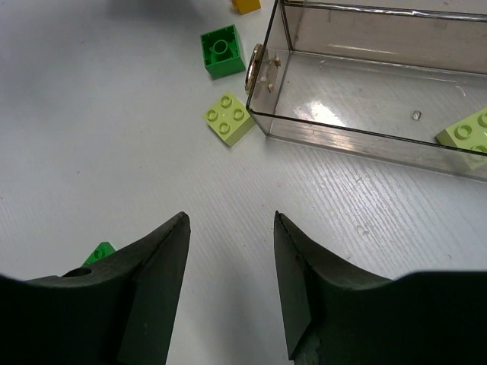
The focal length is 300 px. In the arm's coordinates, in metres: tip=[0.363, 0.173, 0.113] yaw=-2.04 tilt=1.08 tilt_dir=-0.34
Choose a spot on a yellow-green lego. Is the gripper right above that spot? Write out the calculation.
Yellow-green lego: pixel (227, 117)
Where the gripper would land: (264, 227)
Gap right in the image ≈ -0.027 m
Gap up in the image ≈ 0.089 m
Image right, in the arm's axes = (cos(yaw), sin(yaw)) = (cos(-2.04), sin(-2.04)) = (-0.452, -0.892)
Image up, in the arm's axes = (-sin(yaw), cos(yaw)) = (0.892, -0.452)
Move = gap right · image right + gap up · image up = -0.027 · (-0.452, -0.892) + 0.089 · (0.892, -0.452) = (0.092, -0.016) m
New position = tip + move = (0.363, 0.173) + (0.092, -0.016) = (0.455, 0.157) m
Distance to move = √(0.092² + (-0.016)²) = 0.093 m
Lined up (within 0.02 m)? 0.093 ≥ 0.02, so no
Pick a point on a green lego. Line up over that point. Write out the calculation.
Green lego: pixel (221, 45)
Where the gripper would land: (264, 227)
Gap right in the image ≈ -0.034 m
Gap up in the image ≈ 0.155 m
Image right, in the arm's axes = (cos(yaw), sin(yaw)) = (cos(-2.04), sin(-2.04)) = (-0.452, -0.892)
Image up, in the arm's axes = (-sin(yaw), cos(yaw)) = (0.892, -0.452)
Move = gap right · image right + gap up · image up = -0.034 · (-0.452, -0.892) + 0.155 · (0.892, -0.452) = (0.154, -0.040) m
New position = tip + move = (0.363, 0.173) + (0.154, -0.040) = (0.517, 0.133) m
Distance to move = √(0.154² + (-0.040)²) = 0.159 m
Lined up before moving (within 0.02 m)? 0.159 ≥ 0.02, so no
